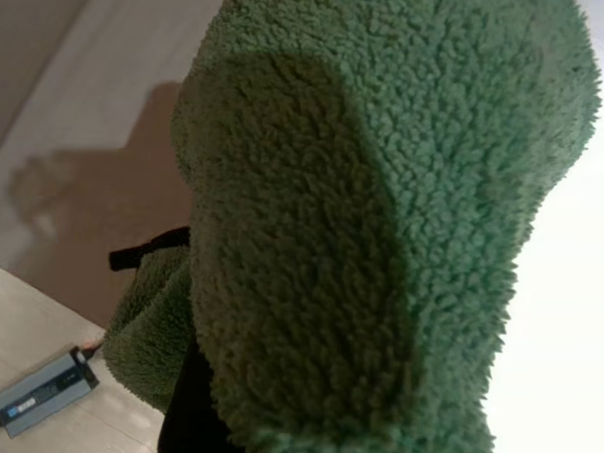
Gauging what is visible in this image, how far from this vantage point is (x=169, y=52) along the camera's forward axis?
0.29 metres

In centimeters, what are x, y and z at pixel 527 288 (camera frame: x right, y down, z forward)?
(14.1, 3.9, 32.0)

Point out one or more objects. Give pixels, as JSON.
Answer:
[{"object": "cloth", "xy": [365, 217]}]

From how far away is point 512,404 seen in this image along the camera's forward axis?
1.048 ft

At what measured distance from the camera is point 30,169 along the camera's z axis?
283mm

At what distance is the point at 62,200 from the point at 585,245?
1.086ft

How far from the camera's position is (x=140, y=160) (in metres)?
0.29

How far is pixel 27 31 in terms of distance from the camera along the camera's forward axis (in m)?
0.26

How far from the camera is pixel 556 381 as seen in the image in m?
0.32

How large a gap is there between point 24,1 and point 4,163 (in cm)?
9.7

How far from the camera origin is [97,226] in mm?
287

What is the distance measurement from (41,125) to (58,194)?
4.5 cm

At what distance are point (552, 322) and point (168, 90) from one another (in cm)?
28.4

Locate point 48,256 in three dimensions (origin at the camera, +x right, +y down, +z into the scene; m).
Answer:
(-0.158, 0.019, 0.283)

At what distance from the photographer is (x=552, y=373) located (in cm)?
32.3
